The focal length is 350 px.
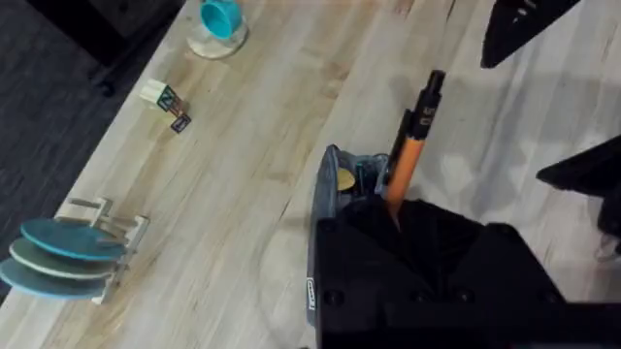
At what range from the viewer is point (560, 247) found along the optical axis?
0.451 metres

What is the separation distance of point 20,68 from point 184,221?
176.7 centimetres

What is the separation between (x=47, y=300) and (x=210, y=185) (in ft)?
0.914

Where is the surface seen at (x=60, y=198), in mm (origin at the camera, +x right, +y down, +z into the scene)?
(-1031, 84, 1473)

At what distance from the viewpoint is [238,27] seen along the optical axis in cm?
52.3

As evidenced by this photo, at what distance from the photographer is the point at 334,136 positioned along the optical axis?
1.702 feet

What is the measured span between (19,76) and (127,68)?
554mm

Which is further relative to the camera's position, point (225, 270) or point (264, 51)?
point (264, 51)

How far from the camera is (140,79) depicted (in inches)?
22.79

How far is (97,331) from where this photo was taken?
482 millimetres

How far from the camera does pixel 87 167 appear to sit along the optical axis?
0.545 metres

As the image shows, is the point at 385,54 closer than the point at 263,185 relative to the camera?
No

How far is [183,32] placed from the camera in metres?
0.592

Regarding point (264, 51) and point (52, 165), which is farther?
point (52, 165)

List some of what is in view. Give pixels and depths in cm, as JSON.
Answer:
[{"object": "orange pen", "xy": [410, 145], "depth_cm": 19.2}]

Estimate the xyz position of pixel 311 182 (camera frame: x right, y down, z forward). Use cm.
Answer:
(0.6, 0.7, 50.4)

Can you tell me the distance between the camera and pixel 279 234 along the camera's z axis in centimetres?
49.0

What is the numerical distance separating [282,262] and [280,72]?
0.290m
